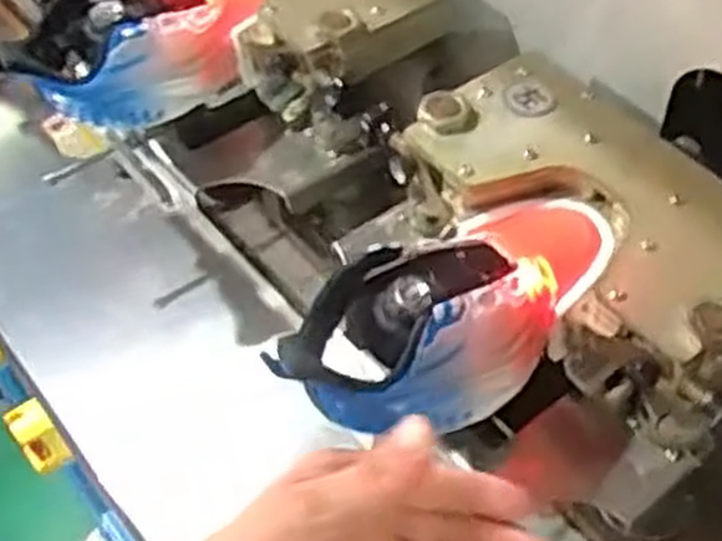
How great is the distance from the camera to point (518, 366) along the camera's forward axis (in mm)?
588

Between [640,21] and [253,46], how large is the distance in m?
0.31

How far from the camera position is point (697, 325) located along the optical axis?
562 mm

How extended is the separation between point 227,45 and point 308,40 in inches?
3.67

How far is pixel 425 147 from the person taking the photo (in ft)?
2.26

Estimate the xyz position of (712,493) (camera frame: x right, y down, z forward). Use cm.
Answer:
(27.1, 17.2, 71.7)

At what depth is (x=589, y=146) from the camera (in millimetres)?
674

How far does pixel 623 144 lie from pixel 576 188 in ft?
0.15

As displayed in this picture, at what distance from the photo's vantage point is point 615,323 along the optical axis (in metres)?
0.59

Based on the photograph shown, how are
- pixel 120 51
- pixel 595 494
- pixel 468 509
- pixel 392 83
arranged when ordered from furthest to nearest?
1. pixel 392 83
2. pixel 120 51
3. pixel 595 494
4. pixel 468 509

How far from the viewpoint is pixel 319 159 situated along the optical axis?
32.73 inches

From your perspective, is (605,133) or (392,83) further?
(392,83)

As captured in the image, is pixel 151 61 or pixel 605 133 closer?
pixel 605 133

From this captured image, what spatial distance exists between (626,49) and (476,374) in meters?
0.34

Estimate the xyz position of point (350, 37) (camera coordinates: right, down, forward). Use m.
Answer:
(-0.007, -0.181, 0.764)

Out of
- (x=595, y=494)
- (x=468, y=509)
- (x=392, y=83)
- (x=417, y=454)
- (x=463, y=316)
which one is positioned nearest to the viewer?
(x=417, y=454)

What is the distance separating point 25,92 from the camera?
3.830ft

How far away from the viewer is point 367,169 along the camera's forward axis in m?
0.83

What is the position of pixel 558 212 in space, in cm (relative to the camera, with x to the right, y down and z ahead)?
(13.5, -4.0, 65.4)

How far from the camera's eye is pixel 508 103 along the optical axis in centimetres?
70.6

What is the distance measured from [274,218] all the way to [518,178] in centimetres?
37.9

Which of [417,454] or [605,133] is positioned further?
[605,133]

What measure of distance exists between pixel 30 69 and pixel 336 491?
0.52m
